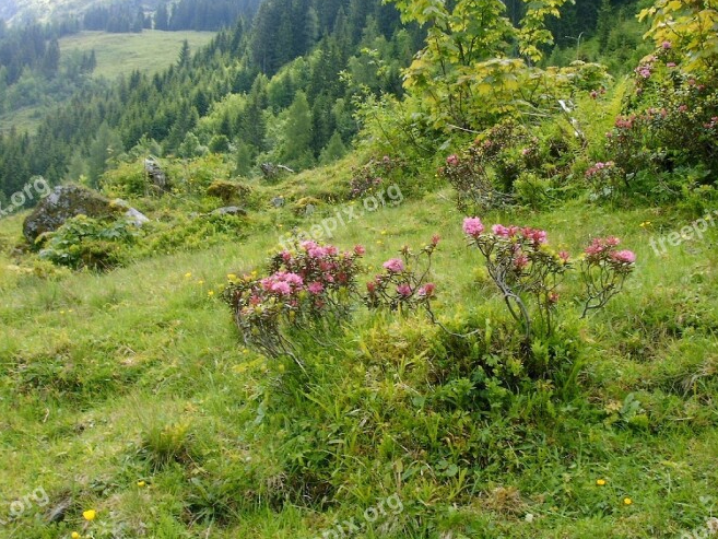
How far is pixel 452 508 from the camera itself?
329 cm

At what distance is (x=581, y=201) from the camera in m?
7.70

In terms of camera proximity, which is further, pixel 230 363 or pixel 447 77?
pixel 447 77

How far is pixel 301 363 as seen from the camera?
4.49m

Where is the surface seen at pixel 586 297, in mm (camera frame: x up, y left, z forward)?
(-260, -2099, 5099)

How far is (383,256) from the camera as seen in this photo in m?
7.85

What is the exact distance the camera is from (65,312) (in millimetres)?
7673

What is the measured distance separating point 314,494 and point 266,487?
0.33m

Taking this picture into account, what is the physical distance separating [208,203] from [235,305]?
34.2ft

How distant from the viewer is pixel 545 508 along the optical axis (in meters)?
3.32

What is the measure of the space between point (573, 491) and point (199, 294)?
17.6 feet

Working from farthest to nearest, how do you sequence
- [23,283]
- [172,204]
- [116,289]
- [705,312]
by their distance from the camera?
1. [172,204]
2. [23,283]
3. [116,289]
4. [705,312]

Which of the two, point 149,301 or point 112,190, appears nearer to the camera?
point 149,301

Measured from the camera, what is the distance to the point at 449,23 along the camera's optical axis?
1202 cm

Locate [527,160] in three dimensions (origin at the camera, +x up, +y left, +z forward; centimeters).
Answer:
(177, -273, 890)

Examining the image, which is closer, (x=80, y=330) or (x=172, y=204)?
(x=80, y=330)

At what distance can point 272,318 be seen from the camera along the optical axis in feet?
14.2

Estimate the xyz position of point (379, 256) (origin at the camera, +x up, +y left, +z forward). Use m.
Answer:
(0.19, -0.30, 7.89)

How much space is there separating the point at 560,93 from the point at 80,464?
10864 mm

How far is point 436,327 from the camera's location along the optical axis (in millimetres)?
4287

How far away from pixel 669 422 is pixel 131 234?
11.9 m

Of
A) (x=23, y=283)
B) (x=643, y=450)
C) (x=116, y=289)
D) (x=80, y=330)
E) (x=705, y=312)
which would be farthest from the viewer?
(x=23, y=283)

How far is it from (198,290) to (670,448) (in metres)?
5.85
